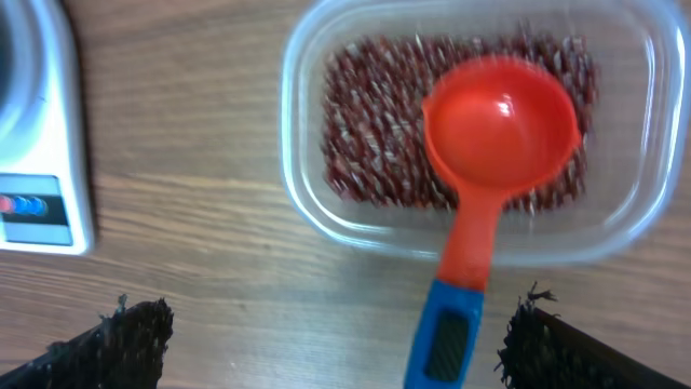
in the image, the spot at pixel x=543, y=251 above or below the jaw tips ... above
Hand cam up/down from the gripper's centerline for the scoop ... up
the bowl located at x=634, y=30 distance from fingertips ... 9 inches
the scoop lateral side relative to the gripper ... right
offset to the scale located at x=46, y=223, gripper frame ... 9 inches left / 2 inches down / 6 inches forward
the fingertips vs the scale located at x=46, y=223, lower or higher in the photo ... lower
